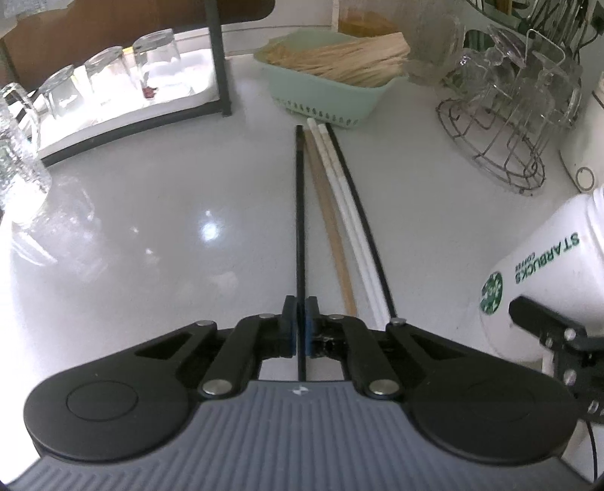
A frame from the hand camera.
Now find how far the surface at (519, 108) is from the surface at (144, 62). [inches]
Close to 18.3in.
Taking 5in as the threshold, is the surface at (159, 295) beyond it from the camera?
Yes.
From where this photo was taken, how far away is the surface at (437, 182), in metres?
Estimated at 0.240m.
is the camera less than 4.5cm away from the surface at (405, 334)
No.
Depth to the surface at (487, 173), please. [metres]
The surface at (487, 173) sits about 0.254m away.
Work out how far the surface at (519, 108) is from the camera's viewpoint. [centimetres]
Roughly 26.2cm from the viewpoint.
